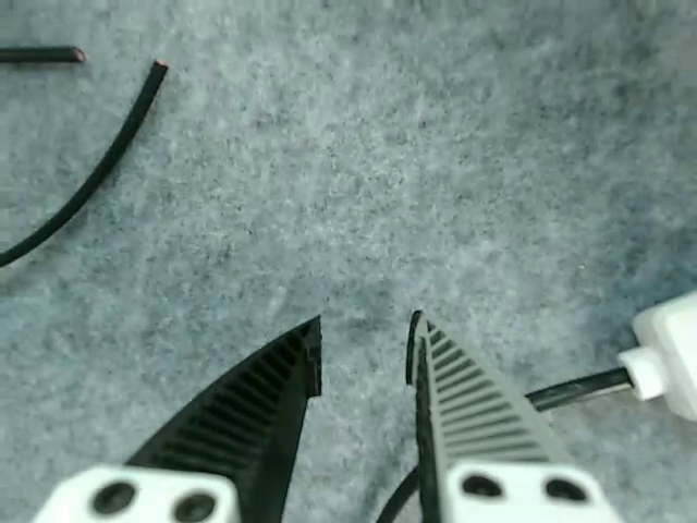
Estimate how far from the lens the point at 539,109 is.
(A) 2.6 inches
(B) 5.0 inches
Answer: (B)
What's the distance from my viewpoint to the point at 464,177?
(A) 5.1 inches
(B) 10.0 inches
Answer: (A)
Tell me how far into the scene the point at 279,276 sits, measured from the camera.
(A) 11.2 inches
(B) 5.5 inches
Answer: (B)
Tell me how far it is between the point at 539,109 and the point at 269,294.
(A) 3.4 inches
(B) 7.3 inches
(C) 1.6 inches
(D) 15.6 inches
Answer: (A)
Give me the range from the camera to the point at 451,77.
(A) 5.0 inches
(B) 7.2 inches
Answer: (A)
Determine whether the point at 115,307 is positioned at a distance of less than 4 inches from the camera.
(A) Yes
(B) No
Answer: (B)
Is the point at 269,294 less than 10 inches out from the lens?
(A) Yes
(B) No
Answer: (A)
